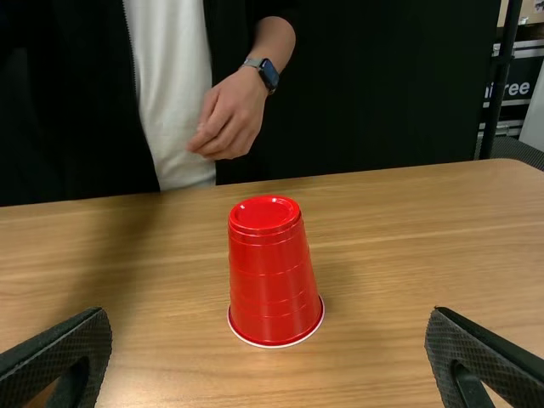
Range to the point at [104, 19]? 51.6 cm
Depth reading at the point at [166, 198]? 61.3 cm
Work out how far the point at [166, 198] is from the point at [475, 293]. 49.8 cm
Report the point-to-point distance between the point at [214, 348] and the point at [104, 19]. 52.1 cm
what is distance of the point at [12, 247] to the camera 50.4 cm
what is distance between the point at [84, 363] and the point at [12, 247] 54.6 cm
